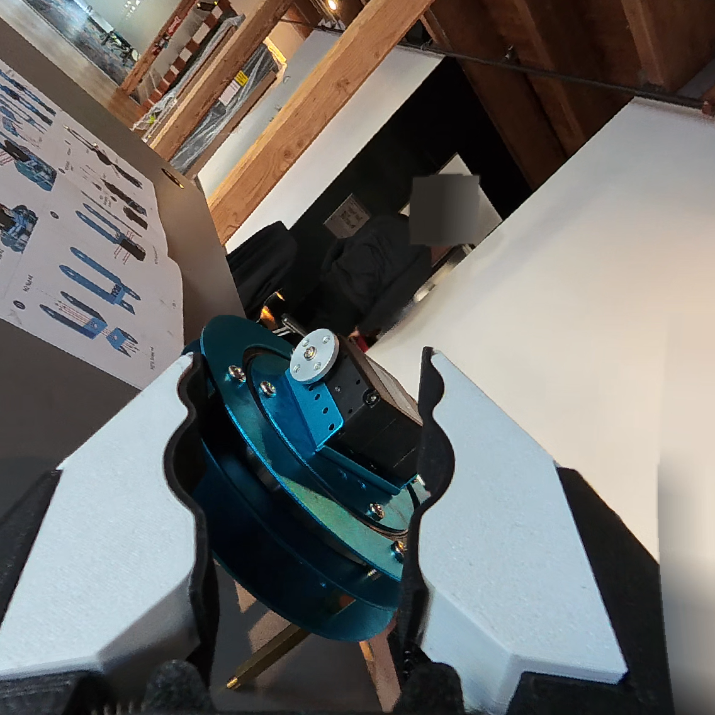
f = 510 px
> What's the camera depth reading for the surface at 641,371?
approximately 89.4 inches
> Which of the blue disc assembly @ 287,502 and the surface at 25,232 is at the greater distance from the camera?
the surface at 25,232
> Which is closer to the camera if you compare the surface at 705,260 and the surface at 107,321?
the surface at 107,321
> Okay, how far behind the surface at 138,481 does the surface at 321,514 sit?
approximately 1.5 inches
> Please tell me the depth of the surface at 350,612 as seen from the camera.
approximately 5.3 inches
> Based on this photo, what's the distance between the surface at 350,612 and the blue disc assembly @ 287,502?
approximately 1.5 inches
